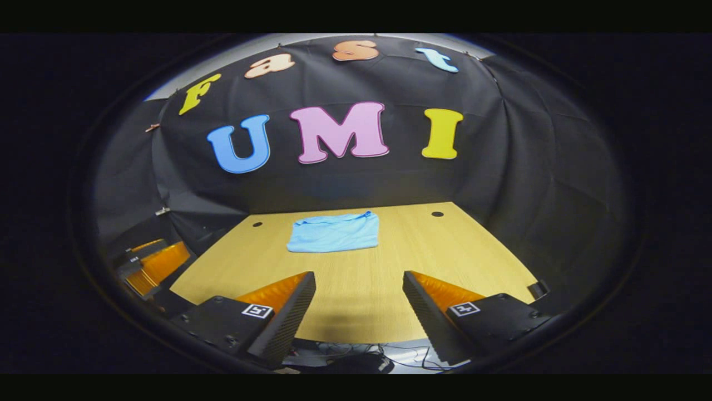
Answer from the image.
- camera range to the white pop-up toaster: No white pop-up toaster in this image.
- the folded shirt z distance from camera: 27.2 inches.
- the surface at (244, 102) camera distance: 21.0 inches.
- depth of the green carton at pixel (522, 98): Can't see any green carton.
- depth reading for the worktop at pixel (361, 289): 16.7 inches.
